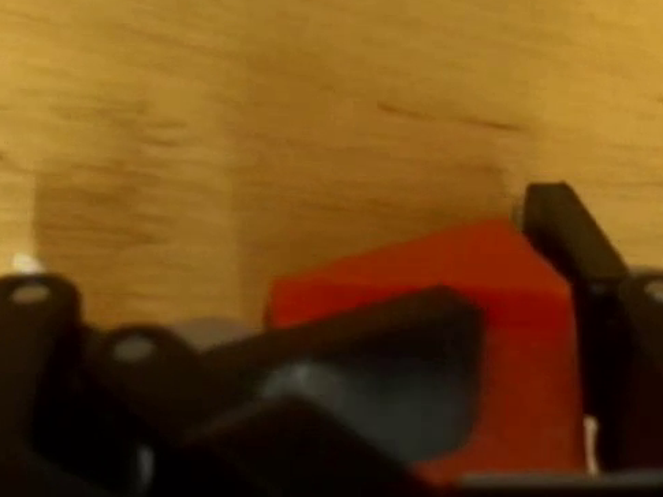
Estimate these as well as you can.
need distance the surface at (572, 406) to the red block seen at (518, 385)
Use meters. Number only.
0.008
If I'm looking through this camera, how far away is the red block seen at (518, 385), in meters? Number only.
0.143
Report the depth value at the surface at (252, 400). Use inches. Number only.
4.3
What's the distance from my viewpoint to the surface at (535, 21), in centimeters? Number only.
16.8
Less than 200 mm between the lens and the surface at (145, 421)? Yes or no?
Yes
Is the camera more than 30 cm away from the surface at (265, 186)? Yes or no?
No
